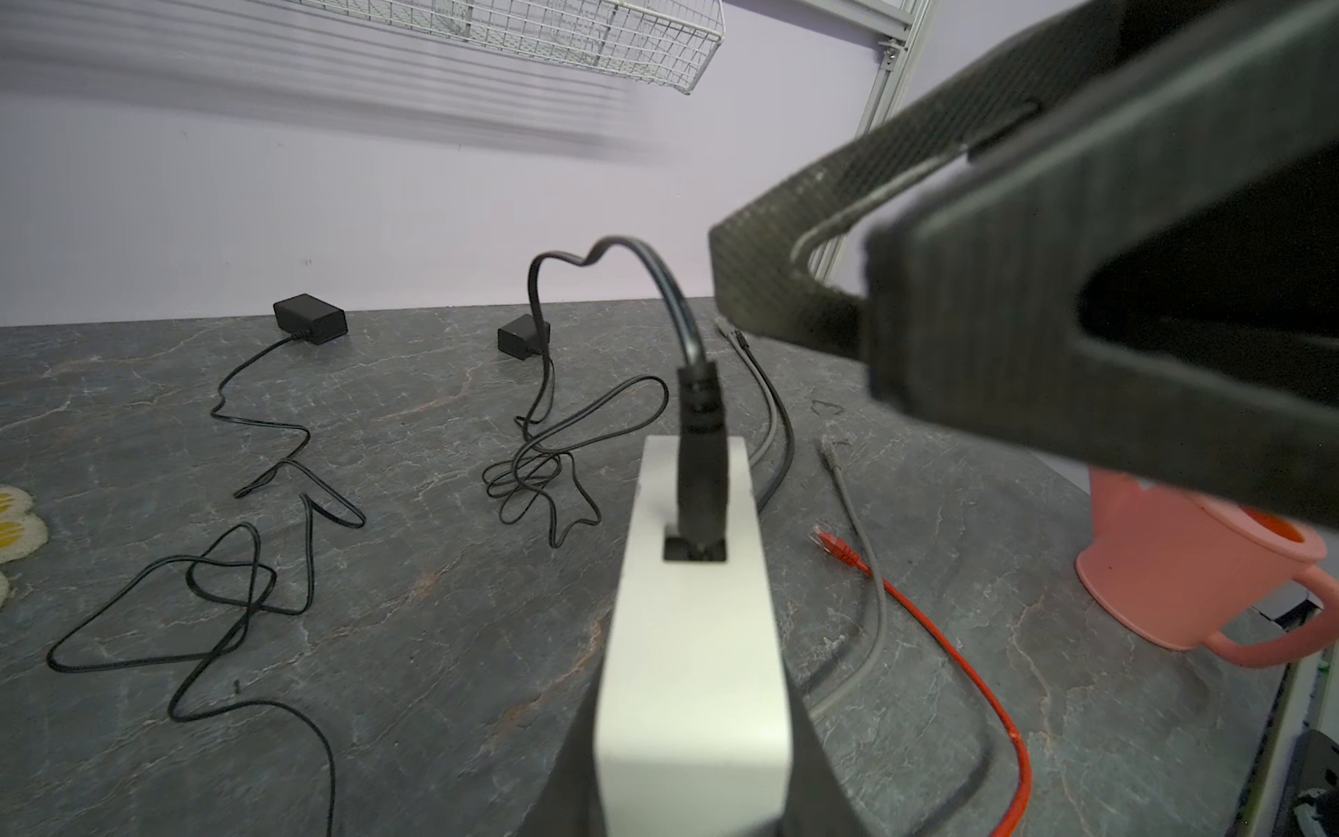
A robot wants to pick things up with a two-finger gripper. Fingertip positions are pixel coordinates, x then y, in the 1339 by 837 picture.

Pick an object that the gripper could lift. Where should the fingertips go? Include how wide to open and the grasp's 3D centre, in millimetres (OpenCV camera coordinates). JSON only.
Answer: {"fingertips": [[854, 620], [889, 643]], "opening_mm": 26, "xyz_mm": [138, 147, 336]}

